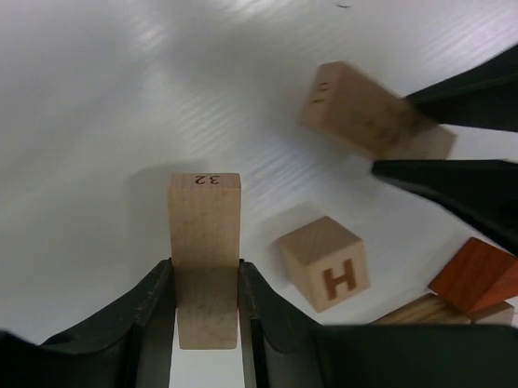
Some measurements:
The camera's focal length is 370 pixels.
Prompt: Suppose someone stood far beyond both objects, looking straight back toward the camera. Which would be nearer to them, the pale block located at column 204, row 200 or the reddish-brown block located at column 479, row 278?
Response: the reddish-brown block

Prompt: If a robot mixed up left and right and fetched what it thought was the right one of the tan block located at column 348, row 109 and the pale block located at column 204, row 200 in this image, which would it bring, the pale block located at column 204, row 200 or the tan block located at column 348, row 109?
Response: the pale block

Prompt: If the image were flipped left-to-right, on which side of the reddish-brown block located at column 479, row 278 would the small cube located at column 324, row 255 be, left or right?
Response: right

Prompt: Assuming identical actual sizes, which would cover fewer pixels: the tan block located at column 348, row 109 or the reddish-brown block located at column 479, row 278?
Response: the reddish-brown block

Prompt: Suppose the image is cut down the middle and the two halves trade places. Would the reddish-brown block located at column 479, row 278 then sit in the right-hand half?
Response: no

Prompt: If the pale block located at column 204, row 200 tows the tan block located at column 348, row 109 behind it, which way is the pair heading in the image, left or right?
Response: left

